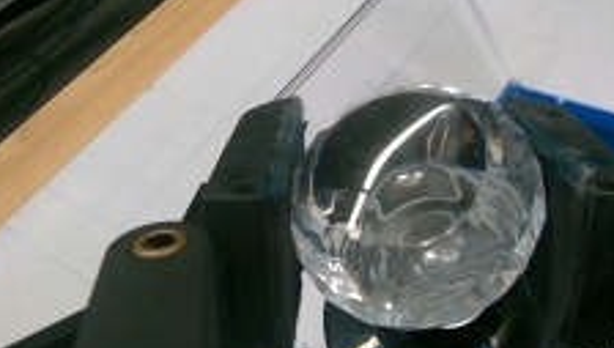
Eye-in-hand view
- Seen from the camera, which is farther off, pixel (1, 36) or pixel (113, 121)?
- My answer is pixel (1, 36).
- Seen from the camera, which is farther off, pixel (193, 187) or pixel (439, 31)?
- My answer is pixel (193, 187).
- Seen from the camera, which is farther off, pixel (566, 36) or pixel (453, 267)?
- My answer is pixel (566, 36).
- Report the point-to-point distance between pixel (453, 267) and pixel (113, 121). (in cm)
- Straight line: 34.0 cm.
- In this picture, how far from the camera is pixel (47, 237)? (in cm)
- Roughly 34.3 cm.
